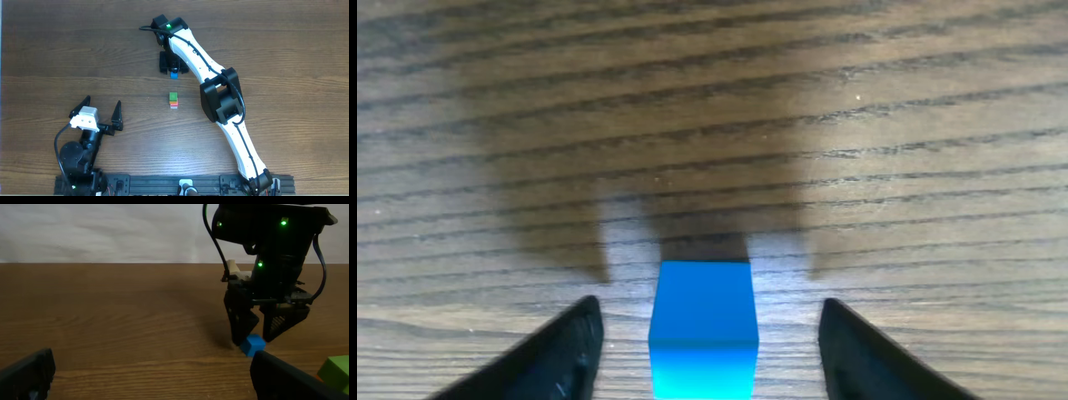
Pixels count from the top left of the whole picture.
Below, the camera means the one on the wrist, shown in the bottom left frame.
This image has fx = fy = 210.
What three-part shift, in the hand's frame, reaches the green cube seen at (338, 367)? Reply in plain English.

Estimate: 22.0 cm to the right, 12.1 cm down and 12.0 cm forward.

Does the end effector have to travel left to line up with the blue cube seen at (253, 344)? Write 1 for yes and 0 for no.

0

How deep is the blue cube seen at (253, 344) relative to the fingertips, in the gripper's pointing direction? Reply in plain English.

The blue cube seen at (253, 344) is 19.1 cm ahead.

